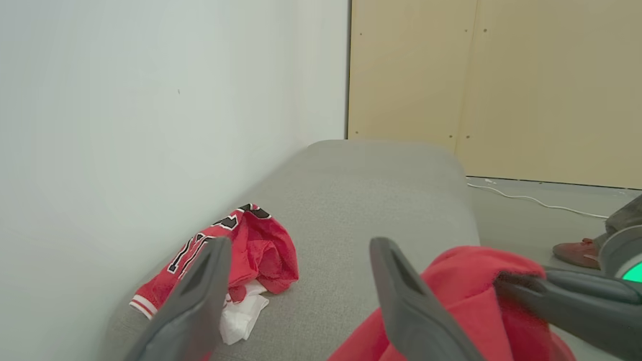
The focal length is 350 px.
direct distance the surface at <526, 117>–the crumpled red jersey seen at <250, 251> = 169.4 centimetres
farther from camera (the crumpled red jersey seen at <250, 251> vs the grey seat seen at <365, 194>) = the grey seat
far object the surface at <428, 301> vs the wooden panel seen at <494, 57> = the wooden panel seen at <494, 57>
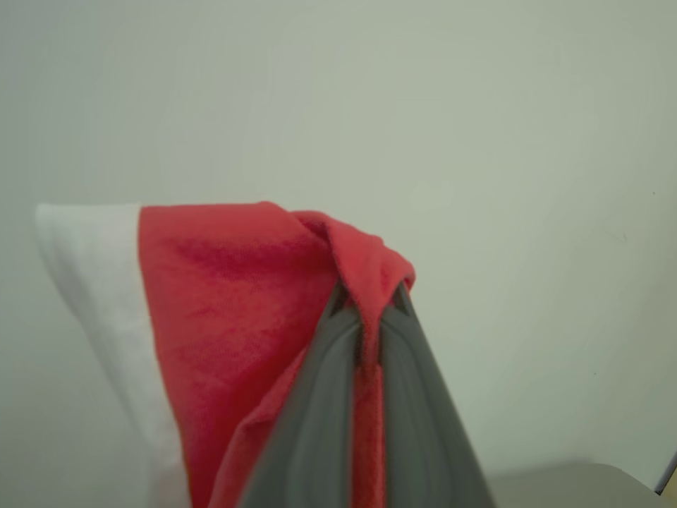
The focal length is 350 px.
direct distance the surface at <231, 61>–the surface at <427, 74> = 19.6 centimetres
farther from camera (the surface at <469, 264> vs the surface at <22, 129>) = the surface at <469, 264>
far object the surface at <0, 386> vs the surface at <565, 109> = the surface at <565, 109>
